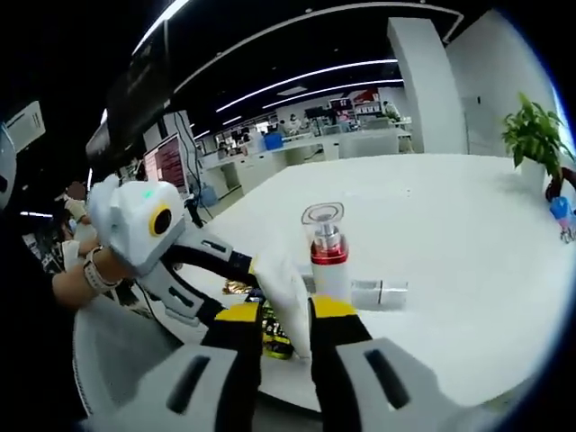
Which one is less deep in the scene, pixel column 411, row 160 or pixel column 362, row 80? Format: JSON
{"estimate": "pixel column 411, row 160"}
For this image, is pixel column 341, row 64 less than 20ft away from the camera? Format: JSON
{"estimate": true}
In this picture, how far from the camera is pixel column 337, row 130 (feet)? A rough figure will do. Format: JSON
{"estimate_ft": 10}
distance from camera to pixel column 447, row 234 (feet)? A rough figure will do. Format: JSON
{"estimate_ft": 1}
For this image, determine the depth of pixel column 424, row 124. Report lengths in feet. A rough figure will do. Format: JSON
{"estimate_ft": 6}
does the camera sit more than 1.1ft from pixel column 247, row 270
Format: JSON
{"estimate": false}
